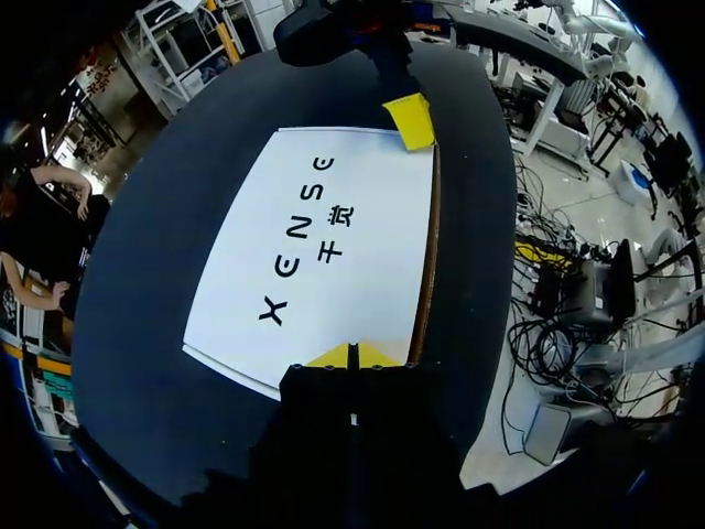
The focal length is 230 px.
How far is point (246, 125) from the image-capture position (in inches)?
10.09

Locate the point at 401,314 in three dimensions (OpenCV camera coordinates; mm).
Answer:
(25, 29, 117)

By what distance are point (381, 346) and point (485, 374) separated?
3.21 inches

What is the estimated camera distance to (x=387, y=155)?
15.0 centimetres

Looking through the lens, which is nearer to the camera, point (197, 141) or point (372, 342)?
point (372, 342)

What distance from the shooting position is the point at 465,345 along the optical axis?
13.4 centimetres

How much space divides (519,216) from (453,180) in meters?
1.05

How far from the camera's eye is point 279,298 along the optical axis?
13.3 centimetres

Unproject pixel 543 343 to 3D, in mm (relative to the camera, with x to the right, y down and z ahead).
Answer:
(725, 325, 627)

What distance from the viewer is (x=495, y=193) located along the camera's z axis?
17.2 cm

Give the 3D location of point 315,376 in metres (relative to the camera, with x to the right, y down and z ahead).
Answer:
(-0.015, 0.047, 0.083)

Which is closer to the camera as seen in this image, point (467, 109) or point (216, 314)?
point (216, 314)

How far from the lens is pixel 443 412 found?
120mm

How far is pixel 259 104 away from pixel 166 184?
0.602 feet

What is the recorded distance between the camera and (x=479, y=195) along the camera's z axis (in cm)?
17.3

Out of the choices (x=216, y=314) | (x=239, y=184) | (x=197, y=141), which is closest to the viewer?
(x=216, y=314)

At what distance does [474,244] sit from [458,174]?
68 mm

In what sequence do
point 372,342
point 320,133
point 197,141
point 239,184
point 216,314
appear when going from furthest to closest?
point 197,141
point 239,184
point 320,133
point 216,314
point 372,342

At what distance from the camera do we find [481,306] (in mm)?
142

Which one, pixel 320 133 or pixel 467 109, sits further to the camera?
pixel 467 109

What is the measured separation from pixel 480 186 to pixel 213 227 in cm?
25.1

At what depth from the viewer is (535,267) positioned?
76.3 centimetres

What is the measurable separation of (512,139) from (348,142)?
156.2 cm
